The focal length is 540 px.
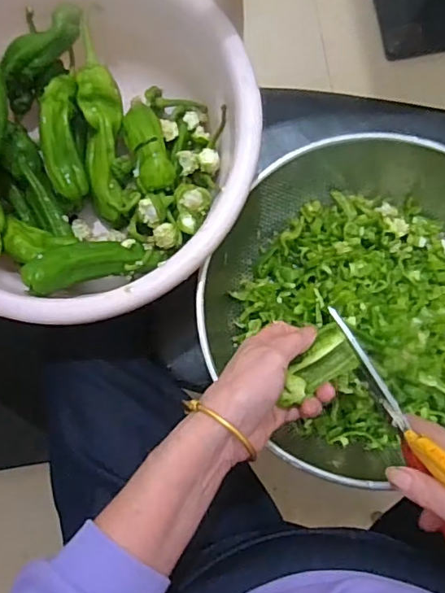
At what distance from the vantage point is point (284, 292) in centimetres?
54.8

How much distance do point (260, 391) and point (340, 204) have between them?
278mm

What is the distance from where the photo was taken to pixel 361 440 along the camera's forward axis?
0.52 m

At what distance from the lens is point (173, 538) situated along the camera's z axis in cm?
34.3

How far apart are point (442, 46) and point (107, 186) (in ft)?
2.68

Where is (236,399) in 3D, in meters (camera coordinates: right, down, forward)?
(0.008, 0.068, 0.350)

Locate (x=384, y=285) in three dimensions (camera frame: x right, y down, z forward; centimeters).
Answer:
(14.6, -0.9, 50.8)

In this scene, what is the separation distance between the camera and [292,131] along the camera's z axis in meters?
0.62

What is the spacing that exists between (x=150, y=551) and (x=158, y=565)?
0.051 feet

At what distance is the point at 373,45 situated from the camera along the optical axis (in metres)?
1.07

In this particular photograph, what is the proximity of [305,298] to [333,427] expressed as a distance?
12.7 centimetres

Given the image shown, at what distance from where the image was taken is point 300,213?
22.37 inches

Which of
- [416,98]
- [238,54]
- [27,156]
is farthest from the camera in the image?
[416,98]

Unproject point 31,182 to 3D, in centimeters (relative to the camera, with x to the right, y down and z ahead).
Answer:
(-19.4, -11.4, 53.4)

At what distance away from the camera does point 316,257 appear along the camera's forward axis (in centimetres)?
54.0

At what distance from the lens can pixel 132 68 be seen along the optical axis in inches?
23.19

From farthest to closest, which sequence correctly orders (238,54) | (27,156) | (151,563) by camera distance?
1. (27,156)
2. (238,54)
3. (151,563)

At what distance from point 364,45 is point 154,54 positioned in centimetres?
65.3

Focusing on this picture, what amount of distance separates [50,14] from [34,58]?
44mm

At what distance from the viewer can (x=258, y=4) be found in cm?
104.6

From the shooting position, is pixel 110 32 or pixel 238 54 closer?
pixel 238 54

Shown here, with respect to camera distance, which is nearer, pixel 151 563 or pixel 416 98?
pixel 151 563
